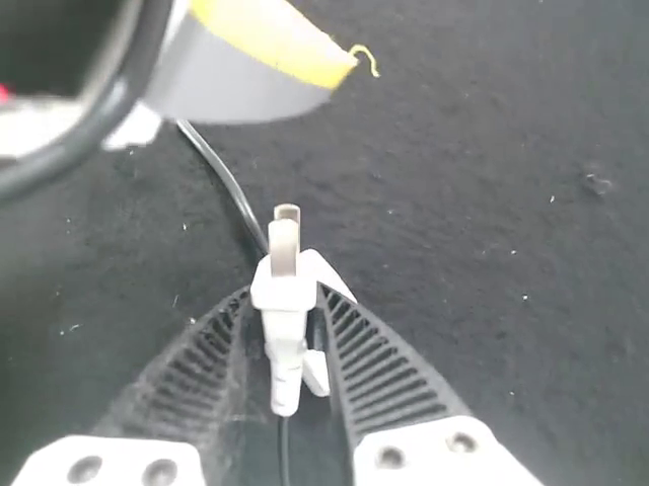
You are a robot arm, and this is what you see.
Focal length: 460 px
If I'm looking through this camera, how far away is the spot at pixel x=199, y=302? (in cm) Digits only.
17.7
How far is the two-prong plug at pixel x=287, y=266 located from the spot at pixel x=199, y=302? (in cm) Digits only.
7.3
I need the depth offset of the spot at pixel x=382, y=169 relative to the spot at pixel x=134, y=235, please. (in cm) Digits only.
4.2
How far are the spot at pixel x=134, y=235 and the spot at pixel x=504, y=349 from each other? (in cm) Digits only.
16.4
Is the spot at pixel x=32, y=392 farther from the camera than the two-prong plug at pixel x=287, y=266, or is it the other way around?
spot at pixel x=32, y=392
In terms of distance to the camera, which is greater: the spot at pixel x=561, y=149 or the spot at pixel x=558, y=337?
spot at pixel x=561, y=149
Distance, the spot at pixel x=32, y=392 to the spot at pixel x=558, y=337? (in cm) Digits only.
21.4
